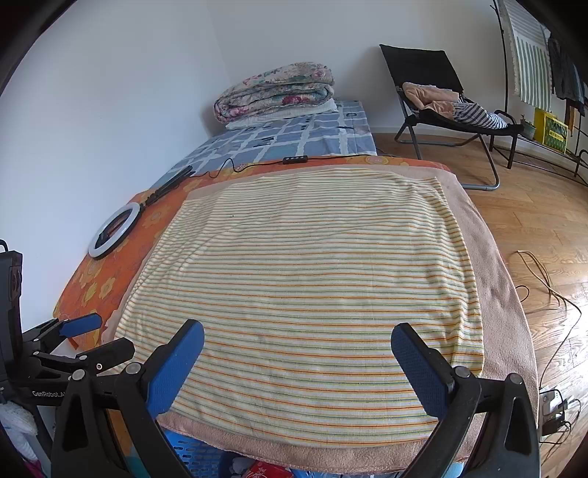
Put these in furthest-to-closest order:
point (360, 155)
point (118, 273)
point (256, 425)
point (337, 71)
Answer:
1. point (337, 71)
2. point (360, 155)
3. point (118, 273)
4. point (256, 425)

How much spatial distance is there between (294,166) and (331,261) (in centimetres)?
36.5

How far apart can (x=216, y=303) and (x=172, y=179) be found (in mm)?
610

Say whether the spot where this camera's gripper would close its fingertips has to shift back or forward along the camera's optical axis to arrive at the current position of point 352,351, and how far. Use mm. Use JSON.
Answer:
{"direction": "forward", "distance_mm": 92}

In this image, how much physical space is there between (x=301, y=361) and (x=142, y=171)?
3.590 feet

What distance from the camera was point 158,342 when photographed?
270 mm

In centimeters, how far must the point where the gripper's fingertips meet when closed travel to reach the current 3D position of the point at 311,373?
12.3

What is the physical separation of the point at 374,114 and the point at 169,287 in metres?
1.843

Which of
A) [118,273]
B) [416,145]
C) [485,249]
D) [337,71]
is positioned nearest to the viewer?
[485,249]

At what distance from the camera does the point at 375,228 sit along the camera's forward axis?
33.4 cm

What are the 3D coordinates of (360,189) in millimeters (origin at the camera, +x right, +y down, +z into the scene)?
(124, -128, 409)

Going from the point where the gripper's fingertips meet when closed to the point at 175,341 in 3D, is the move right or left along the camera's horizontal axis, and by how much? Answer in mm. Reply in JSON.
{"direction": "left", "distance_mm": 55}

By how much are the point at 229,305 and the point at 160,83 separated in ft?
4.243

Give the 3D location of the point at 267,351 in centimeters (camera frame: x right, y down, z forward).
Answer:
(-3.2, 10.8, 23.9)

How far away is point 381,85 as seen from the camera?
1.260m

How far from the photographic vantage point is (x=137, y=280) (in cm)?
36.6

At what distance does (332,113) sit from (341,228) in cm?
108.0

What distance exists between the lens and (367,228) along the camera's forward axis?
33.6 centimetres

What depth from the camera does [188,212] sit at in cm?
49.5

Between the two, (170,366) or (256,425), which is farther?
(256,425)

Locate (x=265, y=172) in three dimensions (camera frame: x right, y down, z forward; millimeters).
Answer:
(-82, -227, 584)

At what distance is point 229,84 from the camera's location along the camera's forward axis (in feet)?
4.639

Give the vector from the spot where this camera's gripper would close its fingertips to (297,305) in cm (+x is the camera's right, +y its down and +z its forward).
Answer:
(0.2, 2.4, 14.5)

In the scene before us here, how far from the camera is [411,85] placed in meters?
0.914

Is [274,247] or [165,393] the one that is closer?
[165,393]

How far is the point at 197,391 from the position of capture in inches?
8.49
